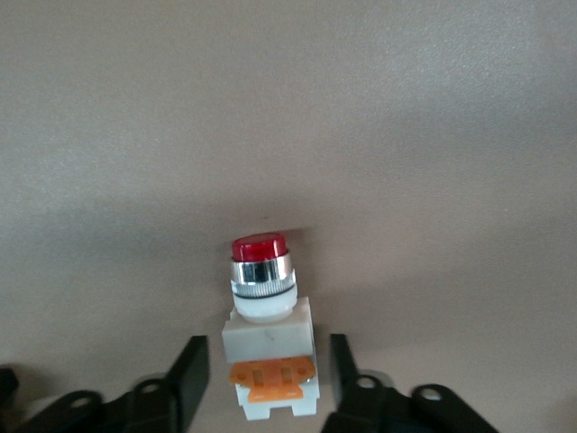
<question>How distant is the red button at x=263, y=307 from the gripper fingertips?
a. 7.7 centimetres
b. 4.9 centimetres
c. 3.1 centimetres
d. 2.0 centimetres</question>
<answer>c</answer>
